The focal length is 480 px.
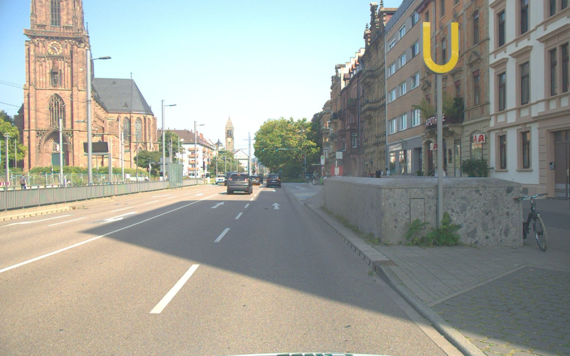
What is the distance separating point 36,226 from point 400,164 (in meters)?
40.6

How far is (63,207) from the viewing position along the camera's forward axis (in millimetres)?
24534

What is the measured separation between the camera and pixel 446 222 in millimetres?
10009

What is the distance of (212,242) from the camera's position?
36.5 ft

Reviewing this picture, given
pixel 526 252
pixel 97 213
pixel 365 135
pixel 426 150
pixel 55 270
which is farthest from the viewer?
pixel 365 135

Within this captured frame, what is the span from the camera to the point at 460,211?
10186 millimetres

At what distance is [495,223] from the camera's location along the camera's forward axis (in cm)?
1019

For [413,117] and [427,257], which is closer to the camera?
[427,257]

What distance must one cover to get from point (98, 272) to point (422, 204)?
642 centimetres

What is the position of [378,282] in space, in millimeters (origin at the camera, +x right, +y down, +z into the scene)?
(1301, 1506, 7030)

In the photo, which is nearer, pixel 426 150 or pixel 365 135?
pixel 426 150

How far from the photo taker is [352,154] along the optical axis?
73825 millimetres

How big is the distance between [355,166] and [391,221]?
66.8 m

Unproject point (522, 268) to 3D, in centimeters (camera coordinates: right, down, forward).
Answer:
(380, 145, 782)

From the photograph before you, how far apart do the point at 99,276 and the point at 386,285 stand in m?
4.31

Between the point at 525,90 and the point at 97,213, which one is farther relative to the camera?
the point at 525,90

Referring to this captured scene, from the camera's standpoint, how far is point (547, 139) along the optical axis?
23302mm

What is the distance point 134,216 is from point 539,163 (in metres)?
19.6

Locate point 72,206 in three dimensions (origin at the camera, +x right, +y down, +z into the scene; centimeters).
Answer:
(-1168, 159, 2574)

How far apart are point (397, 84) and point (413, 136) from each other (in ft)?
25.6

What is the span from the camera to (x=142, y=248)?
10.2 meters

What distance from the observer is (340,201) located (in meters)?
16.3

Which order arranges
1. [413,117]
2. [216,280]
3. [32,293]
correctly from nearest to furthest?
[32,293]
[216,280]
[413,117]
